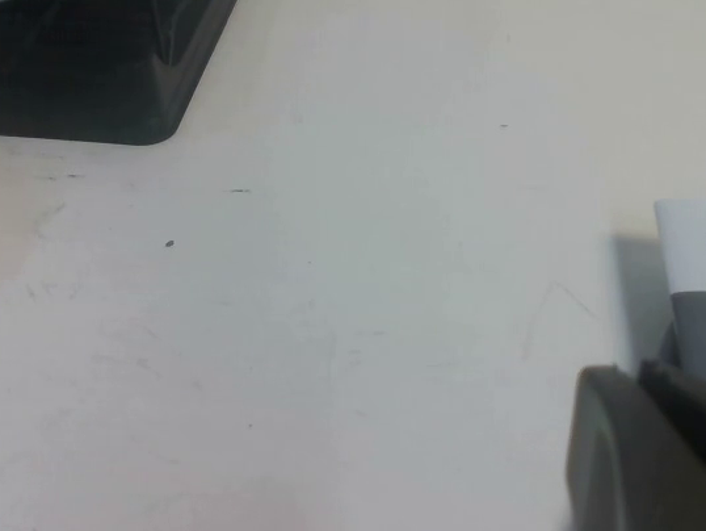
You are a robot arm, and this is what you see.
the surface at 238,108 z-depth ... 43.2 cm
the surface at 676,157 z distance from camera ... 40.1 cm
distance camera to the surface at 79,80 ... 39.0 cm
